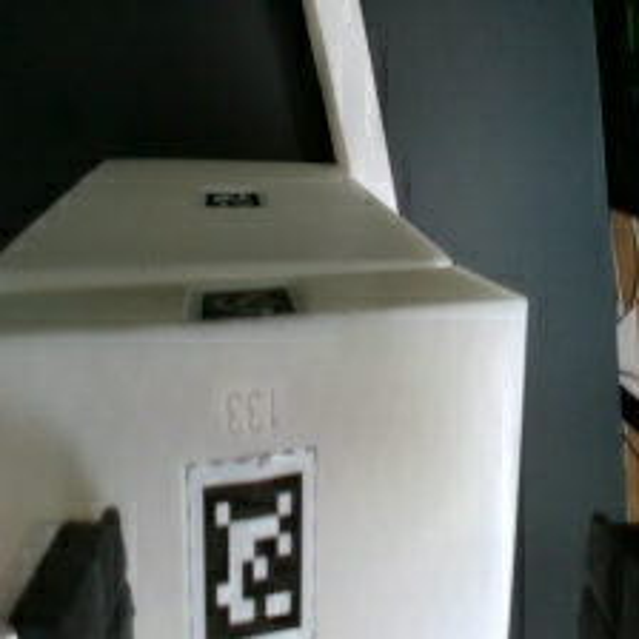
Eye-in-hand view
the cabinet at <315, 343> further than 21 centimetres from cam No
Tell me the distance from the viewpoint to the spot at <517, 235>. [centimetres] About 29.0 centimetres
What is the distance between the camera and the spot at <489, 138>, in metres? About 0.275 metres
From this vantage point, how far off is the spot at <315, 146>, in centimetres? About 25.2 centimetres
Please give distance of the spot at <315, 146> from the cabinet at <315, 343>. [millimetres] About 172 millimetres
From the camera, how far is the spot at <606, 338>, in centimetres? About 31.9 centimetres
